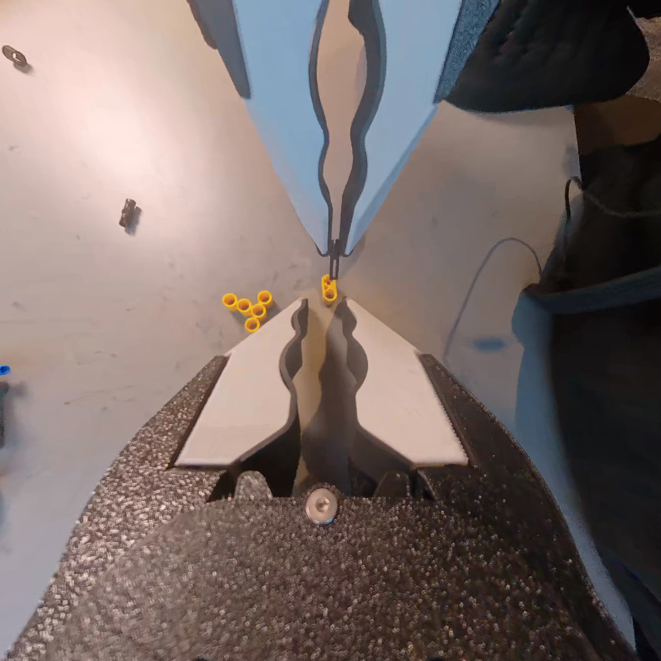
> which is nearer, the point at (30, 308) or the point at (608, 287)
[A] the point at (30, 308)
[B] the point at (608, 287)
[B]
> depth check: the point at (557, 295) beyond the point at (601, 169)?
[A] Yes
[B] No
[B]
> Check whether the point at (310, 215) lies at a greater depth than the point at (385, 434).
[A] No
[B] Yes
[B]
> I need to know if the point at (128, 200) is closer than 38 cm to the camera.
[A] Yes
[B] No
[A]
